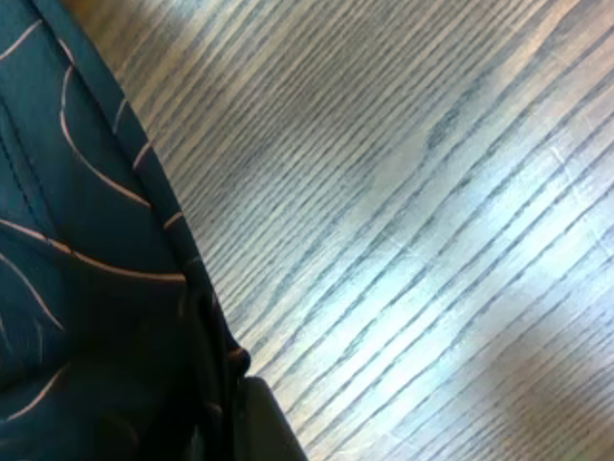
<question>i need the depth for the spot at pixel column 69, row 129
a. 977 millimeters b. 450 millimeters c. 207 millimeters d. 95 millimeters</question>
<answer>c</answer>
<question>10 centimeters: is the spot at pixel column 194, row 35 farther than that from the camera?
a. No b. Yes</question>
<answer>b</answer>
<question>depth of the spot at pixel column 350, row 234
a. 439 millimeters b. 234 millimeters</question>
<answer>b</answer>
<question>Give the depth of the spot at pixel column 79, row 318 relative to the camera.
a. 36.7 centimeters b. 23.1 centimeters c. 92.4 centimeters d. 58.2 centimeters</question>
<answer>b</answer>
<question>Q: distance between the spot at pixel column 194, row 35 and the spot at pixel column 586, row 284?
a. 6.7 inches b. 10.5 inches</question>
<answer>a</answer>
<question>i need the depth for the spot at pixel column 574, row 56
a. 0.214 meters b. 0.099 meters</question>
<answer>a</answer>
